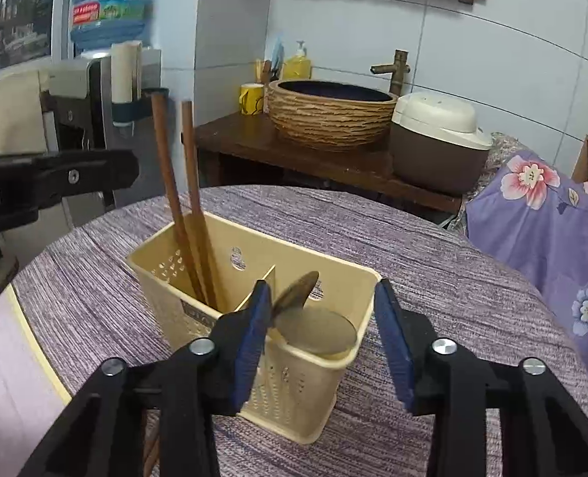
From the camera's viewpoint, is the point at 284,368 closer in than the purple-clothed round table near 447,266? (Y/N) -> Y.
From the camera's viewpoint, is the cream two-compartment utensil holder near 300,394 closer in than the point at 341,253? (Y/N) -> Y.
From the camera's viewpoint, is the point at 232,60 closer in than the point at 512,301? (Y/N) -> N.
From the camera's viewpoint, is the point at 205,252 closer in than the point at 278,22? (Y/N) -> Y.
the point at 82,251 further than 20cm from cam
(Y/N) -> Y.
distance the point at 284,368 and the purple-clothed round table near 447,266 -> Approx. 34.5cm.
